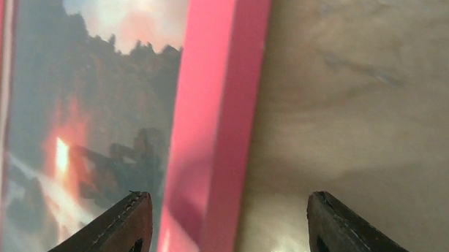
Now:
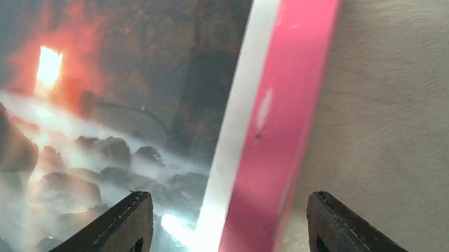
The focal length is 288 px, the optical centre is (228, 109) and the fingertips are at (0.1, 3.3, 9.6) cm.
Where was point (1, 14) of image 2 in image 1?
[36, 108]
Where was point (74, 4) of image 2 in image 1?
[72, 102]
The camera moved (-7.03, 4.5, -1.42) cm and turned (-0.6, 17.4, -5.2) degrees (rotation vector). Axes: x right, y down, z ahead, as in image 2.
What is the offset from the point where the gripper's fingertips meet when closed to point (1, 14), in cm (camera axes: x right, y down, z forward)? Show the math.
Match in image 1: (36, 108)
Lens distortion: small
Without the rotation = (36, 108) rotated by (0.6, -17.4, 5.2) degrees = (-127, 76)
Shift in x = -127 - 1 = -128 px
Pixels from centre = -127 - 228 = -355 px
Depth = (focal length · move right - pixels from centre · move ahead) / shift = (288 · (-7.03) - (-355) · (-1.42)) / (-128) = (-2024.64 - 504.1) / (-128) = -2528.74 / (-128) = 19.8 cm
Right of the camera ≈ -15.9 cm
Down from the camera ≈ -6.6 cm
Offset = (right, down, depth) - fingertips = (-15.9, -6.6, 19.8) - (0.1, 3.3, 9.6) = (-16.0, -9.9, 10.2) cm
Between the fingers? no
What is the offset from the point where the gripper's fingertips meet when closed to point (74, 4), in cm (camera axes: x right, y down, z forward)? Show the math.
Match in image 1: (72, 102)
Lens distortion: small
Without the rotation = (72, 102) rotated by (0.6, -17.4, 5.2) degrees = (-67, 74)
Shift in x = -67 - 74 = -141 px
Pixels from centre = -67 - 228 = -295 px
Depth = (focal length · move right - pixels from centre · move ahead) / shift = (288 · (-7.03) - (-295) · (-1.42)) / (-141) = (-2024.64 - 418.9) / (-141) = -2443.54 / (-141) = 17.3 cm
Right of the camera ≈ -9.4 cm
Down from the camera ≈ -6.4 cm
Offset = (right, down, depth) - fingertips = (-9.4, -6.4, 17.3) - (0.1, 3.3, 9.6) = (-9.5, -9.7, 7.7) cm
Between the fingers? no
